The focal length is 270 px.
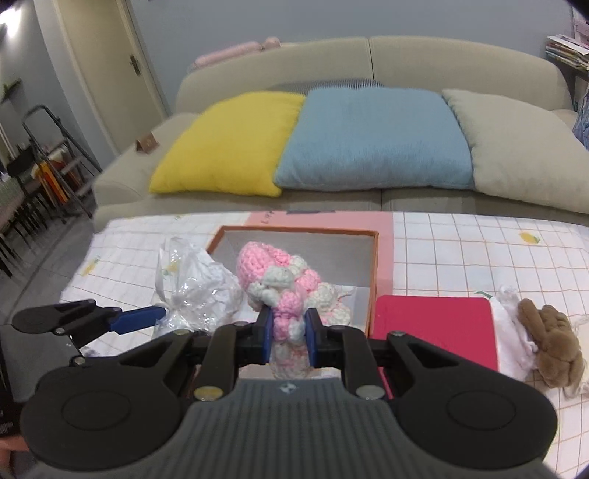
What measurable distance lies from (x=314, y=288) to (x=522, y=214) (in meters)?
0.540

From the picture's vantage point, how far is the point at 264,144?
59.9 cm

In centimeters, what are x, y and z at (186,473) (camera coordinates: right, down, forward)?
(-1.7, 3.7, 3.2)

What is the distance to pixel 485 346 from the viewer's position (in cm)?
18.5

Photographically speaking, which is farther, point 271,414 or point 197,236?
point 197,236

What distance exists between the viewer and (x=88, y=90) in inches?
62.19

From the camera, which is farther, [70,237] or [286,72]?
[70,237]

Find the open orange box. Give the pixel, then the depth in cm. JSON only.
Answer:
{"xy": [374, 265], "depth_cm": 27.9}

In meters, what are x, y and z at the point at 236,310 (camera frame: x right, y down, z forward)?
(-0.041, 0.046, 0.201)

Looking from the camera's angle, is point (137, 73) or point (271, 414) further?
point (137, 73)

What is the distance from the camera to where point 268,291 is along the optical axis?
0.459ft

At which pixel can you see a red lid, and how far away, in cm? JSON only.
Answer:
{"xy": [434, 331], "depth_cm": 20.9}

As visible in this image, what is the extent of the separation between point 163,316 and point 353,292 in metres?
0.265

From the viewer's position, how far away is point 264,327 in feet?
0.342

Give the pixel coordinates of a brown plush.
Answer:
(552,331)

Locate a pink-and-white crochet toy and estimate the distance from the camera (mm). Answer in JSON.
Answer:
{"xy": [283, 284], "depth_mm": 141}

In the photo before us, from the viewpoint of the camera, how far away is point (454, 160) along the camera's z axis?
450 millimetres

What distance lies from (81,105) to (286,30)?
182.1cm

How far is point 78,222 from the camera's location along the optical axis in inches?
72.14

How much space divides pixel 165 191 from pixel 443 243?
694 mm

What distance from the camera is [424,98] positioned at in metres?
0.582
